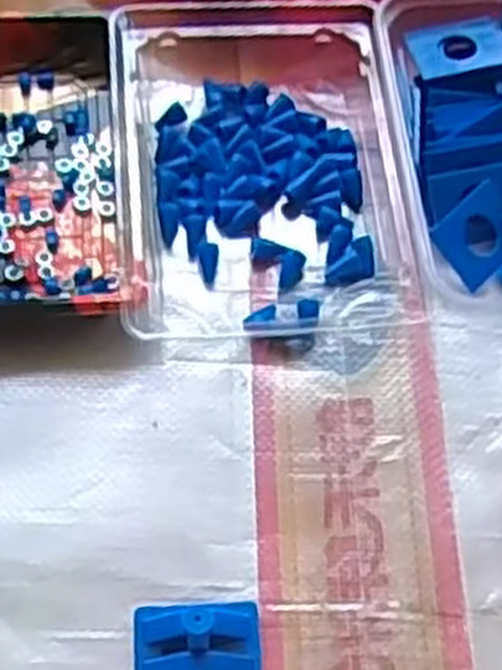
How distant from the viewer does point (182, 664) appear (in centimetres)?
32.2

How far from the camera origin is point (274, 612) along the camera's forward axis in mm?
347

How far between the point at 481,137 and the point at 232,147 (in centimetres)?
10.9

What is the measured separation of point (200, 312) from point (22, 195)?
98mm

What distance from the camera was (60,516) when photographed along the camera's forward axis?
36.3 cm

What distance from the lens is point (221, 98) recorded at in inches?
18.61

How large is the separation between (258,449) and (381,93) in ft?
0.555

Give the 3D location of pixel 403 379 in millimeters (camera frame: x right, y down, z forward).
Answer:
(62, 19, 400)

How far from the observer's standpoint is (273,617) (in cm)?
34.6

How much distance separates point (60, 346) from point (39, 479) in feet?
0.202

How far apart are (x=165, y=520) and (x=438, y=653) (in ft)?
0.365

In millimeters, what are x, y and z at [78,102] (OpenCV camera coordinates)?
(-80, -106, 474)

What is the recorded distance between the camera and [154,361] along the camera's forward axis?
0.404 meters

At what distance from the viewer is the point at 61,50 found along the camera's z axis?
0.488m

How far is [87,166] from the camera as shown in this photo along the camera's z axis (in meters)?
0.452

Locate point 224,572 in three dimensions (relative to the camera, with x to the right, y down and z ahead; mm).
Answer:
(-10, 88, 356)

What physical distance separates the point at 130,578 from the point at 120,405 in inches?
2.83

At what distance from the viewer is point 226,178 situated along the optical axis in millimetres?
446
